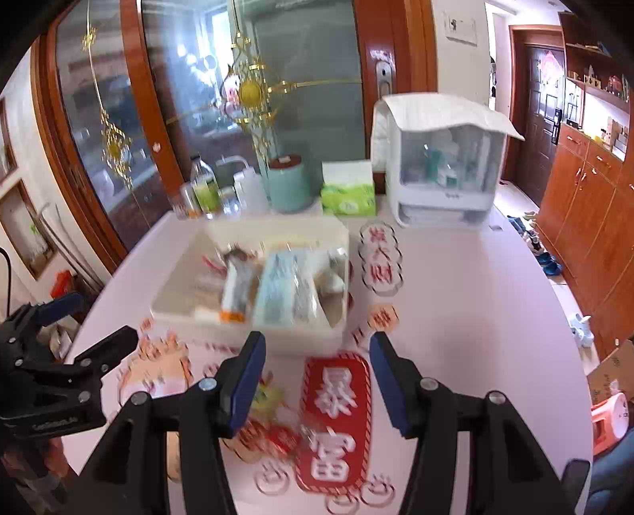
how far is it point (517,305) to point (409,120)
Answer in centimeters. In the real scene, point (517,305) and point (409,120) are separated by 39.7 cm, point to point.
how far is it point (455,108) to point (514,214)
Answer in centimeters. The straight-line distance between point (455,108) and point (514,214) is 217.7 cm.
Determine the distance from point (146,303) to point (355,460). Answer in centimeters. The distance from point (146,303) to point (355,460) is 52.1 cm.
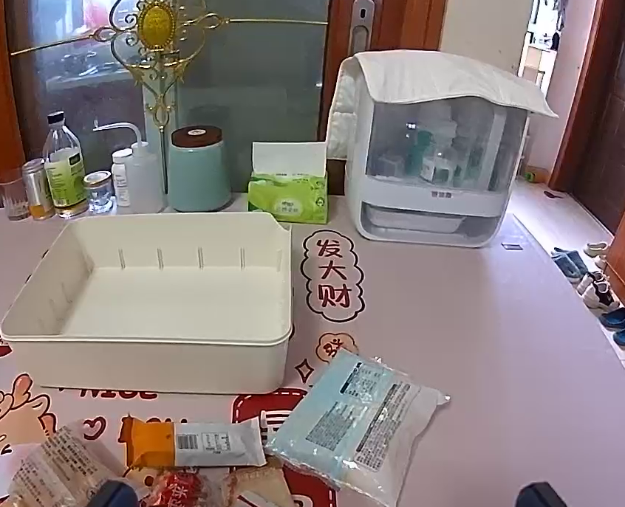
how far is it point (32,246) to point (558,127)
Answer in centimeters. In the real scene, point (32,246) and point (558,127) are separated by 336.8 cm, point to point.
how far is it point (381,26) to point (284,322)
Answer in centimeters. The straight-line distance between point (381,26) and point (284,322) is 56.7 cm.
Determine the distance from point (487,214) to point (248,488). Answer in centimeters. The distance from point (487,214) to point (248,488) is 54.3 cm.
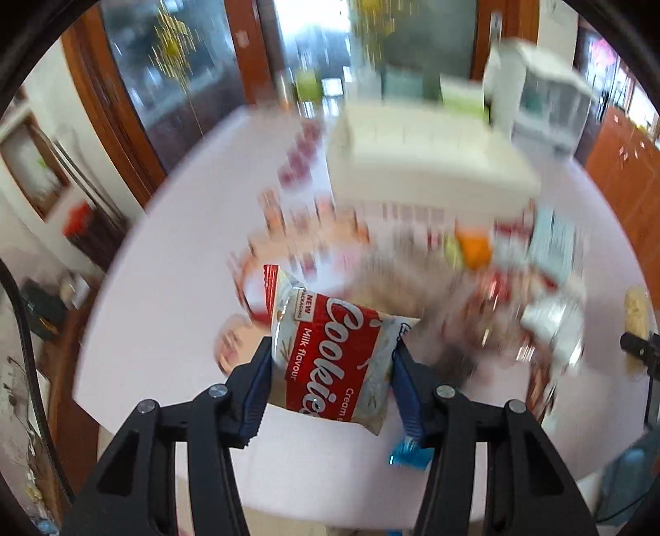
how far is it point (285,230) to point (372,237)
Answer in centimeters. In the real scene, point (285,230) and point (372,237) are separated by 11.9 cm, point to point.
how far is it point (441,224) to point (395,283)
Answer in centimeters. The straight-line distance between point (441,224) and point (395,283) is 15.6 cm.
Determine the distance from point (245,145) to point (201,246). Answer in centimeters. The distance from point (245,145) to point (201,246) is 30.8 cm.
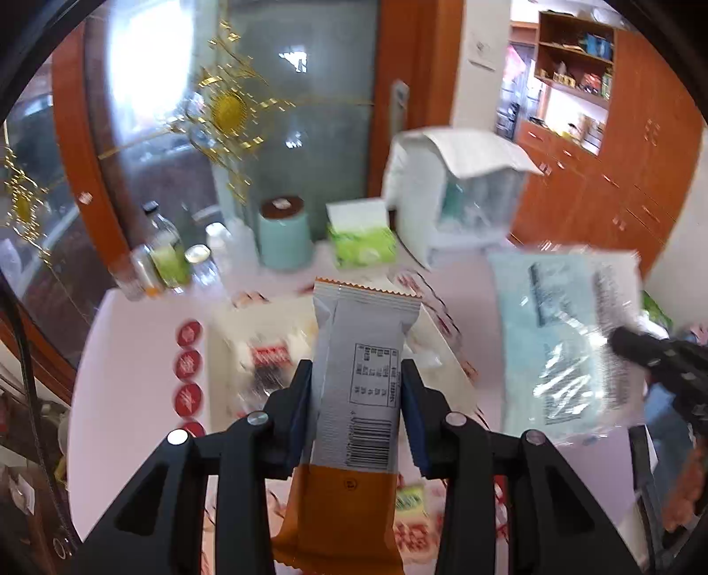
how far is it point (566,168) to point (563,215)
Answer in centimeters. In the real scene, point (566,168) and point (563,215) are separated by 34.7 cm, point to point.
how far is it point (573,202) to point (422,450)
Answer in centimeters. The straight-line distance between point (573,202) and point (422,450) is 208.1 cm.
Determine the distance from point (183,254) to point (344,461). Answer in centimeters. The distance from point (183,254) to point (344,461) is 55.0 cm.
